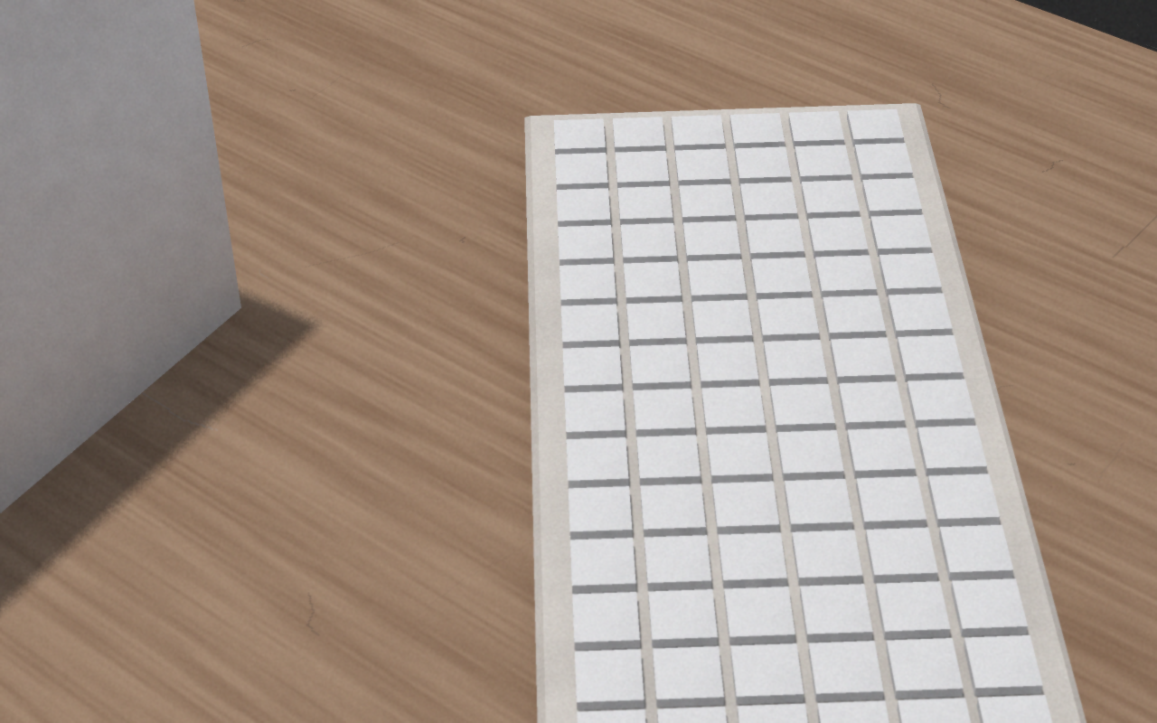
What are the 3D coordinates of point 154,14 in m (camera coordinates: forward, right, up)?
(0.574, -0.112, 0.092)

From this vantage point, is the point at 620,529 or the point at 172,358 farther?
the point at 172,358

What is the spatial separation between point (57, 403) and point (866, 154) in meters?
0.261

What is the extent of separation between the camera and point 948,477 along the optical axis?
0.570 metres

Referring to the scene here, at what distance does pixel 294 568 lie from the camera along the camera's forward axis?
57.3 cm

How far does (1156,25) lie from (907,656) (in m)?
1.934

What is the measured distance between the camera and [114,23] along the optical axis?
0.562 metres

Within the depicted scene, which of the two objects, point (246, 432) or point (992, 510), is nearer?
point (992, 510)

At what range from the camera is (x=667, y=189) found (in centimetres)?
67.0

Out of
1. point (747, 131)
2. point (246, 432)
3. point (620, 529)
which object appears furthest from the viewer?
point (747, 131)

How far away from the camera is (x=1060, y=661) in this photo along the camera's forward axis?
525 millimetres

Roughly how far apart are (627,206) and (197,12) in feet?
0.695

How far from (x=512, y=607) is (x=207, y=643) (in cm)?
7.8

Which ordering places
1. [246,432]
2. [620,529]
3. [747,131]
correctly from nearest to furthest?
1. [620,529]
2. [246,432]
3. [747,131]

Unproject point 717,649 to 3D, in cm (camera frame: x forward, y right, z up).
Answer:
(52.6, 3.4, -7.0)

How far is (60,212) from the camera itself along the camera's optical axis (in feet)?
1.867

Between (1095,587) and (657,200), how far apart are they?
18.6 centimetres

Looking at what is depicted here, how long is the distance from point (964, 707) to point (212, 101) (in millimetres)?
359

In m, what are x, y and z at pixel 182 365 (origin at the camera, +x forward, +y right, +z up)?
(0.636, -0.116, -0.001)

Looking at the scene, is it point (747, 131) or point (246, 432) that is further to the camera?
point (747, 131)

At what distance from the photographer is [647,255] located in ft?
2.115

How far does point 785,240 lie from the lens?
64.9 centimetres

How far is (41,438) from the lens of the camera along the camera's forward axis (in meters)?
0.595
